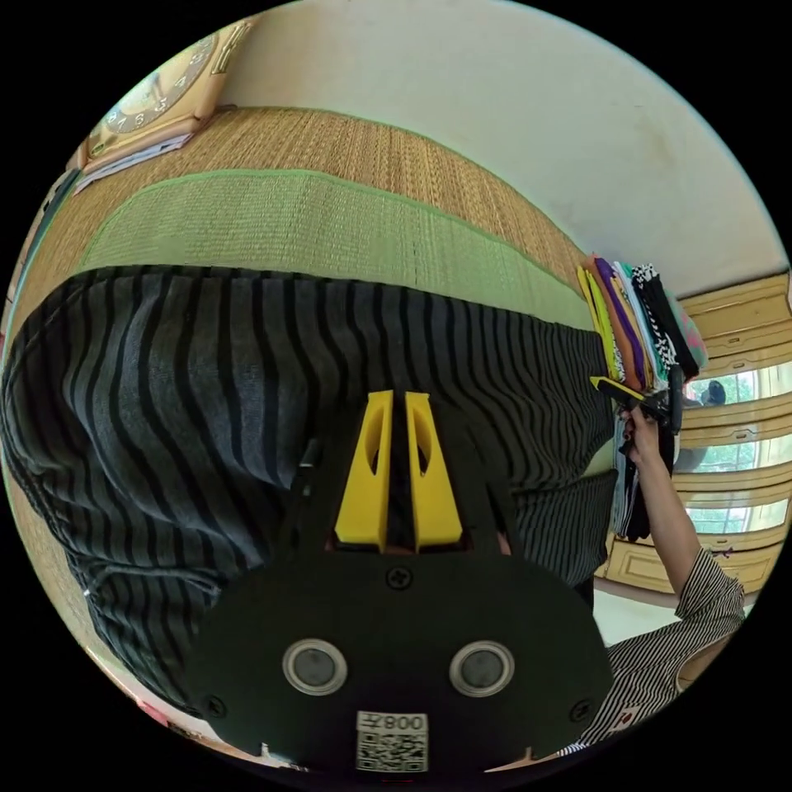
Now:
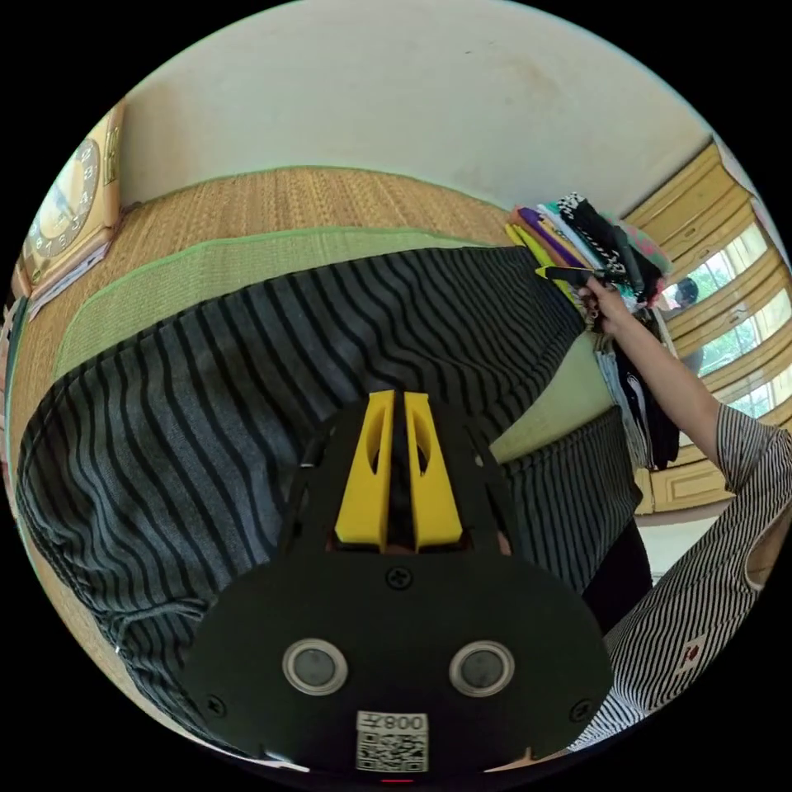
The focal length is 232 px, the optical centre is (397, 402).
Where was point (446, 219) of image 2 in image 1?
[534, 242]
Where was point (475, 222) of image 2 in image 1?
[556, 254]
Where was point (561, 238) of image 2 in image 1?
[624, 301]
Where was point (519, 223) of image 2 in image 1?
[591, 271]
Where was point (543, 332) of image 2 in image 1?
[583, 382]
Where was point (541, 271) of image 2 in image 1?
[596, 324]
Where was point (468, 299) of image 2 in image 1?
[539, 332]
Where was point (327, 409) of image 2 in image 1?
hidden
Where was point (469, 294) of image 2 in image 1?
[541, 327]
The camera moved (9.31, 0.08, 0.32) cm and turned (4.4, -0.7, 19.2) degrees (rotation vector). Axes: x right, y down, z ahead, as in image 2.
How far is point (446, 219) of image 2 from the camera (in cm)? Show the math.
Same point in image 1: (534, 242)
Lens distortion: too large to triangulate
Estimated depth ≈ 51.8 cm
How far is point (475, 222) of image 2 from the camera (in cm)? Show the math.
Same point in image 1: (556, 254)
Lens distortion: too large to triangulate
Estimated depth ≈ 57.8 cm
